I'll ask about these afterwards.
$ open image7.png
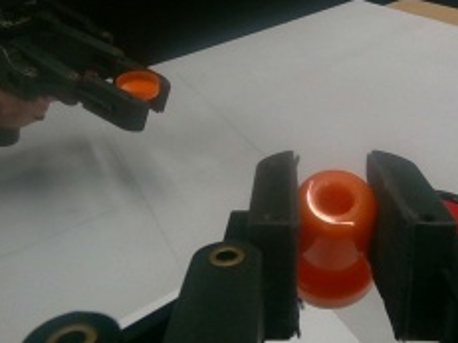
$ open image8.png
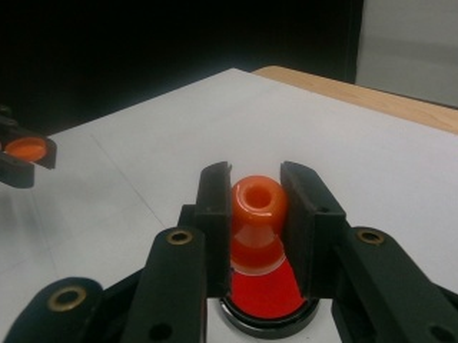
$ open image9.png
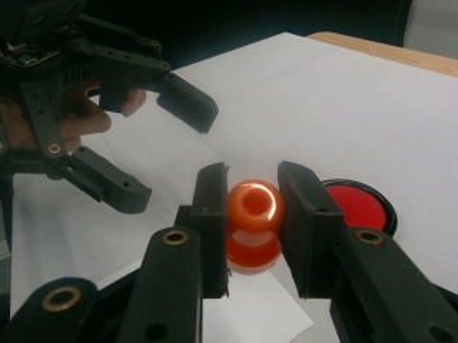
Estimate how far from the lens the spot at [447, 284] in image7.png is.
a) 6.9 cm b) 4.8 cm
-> a
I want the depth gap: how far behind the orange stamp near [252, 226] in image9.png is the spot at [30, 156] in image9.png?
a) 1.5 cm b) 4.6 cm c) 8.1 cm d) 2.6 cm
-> b
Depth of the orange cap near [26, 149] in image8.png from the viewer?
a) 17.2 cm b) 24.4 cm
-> b
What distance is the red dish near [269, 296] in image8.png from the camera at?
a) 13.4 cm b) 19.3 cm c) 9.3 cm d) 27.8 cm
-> b
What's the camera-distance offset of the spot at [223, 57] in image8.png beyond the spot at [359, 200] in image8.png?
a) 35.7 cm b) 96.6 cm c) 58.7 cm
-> c
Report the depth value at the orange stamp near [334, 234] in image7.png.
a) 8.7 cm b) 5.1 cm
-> a
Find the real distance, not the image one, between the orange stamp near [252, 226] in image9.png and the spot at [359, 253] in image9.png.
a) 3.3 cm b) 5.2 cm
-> a
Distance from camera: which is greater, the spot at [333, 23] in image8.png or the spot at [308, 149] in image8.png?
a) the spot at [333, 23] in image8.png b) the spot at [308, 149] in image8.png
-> a
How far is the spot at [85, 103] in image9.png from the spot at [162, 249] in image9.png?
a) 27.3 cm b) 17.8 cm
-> b
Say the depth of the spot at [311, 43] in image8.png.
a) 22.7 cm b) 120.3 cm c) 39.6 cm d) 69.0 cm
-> b
